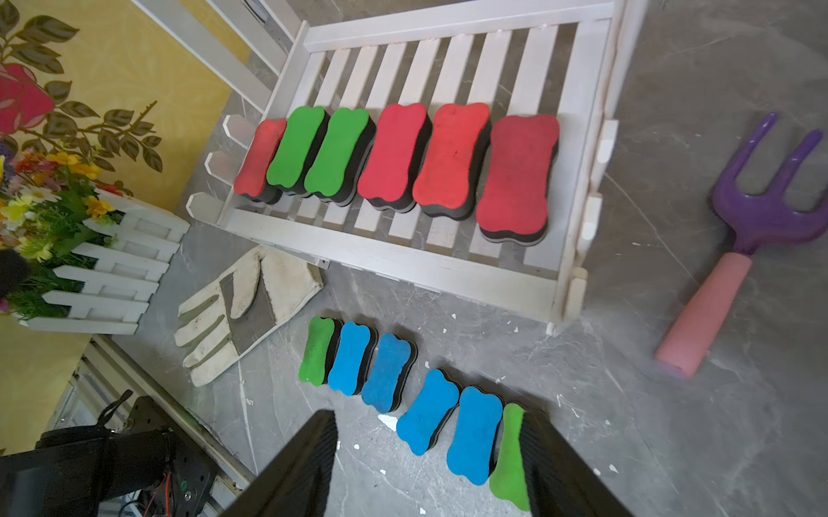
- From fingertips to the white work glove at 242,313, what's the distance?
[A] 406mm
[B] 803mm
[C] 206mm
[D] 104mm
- A
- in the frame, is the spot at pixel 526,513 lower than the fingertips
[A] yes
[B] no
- A
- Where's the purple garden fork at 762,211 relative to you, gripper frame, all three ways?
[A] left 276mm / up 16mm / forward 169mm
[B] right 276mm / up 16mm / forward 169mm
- B
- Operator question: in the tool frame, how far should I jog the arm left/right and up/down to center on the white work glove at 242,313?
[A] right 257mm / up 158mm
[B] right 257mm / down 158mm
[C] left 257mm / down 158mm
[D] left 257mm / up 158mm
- C
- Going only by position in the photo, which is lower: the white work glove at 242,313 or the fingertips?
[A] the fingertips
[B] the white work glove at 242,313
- A
